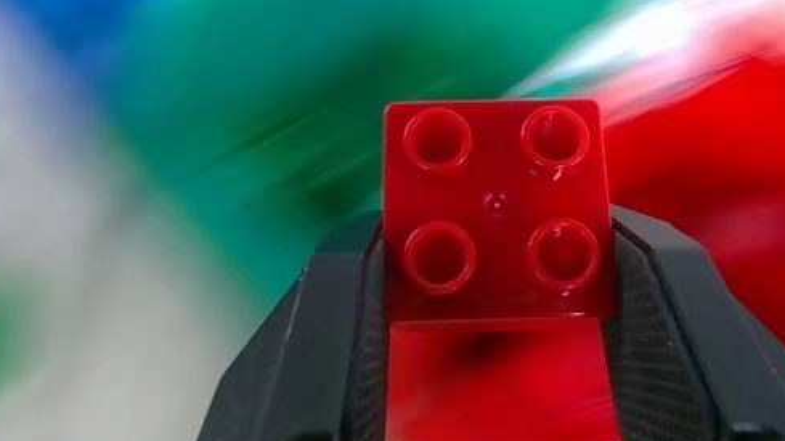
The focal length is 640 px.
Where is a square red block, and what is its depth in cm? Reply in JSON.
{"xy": [495, 185], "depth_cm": 8.8}
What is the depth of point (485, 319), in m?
0.085
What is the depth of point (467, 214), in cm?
8.8
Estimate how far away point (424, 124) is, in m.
0.090
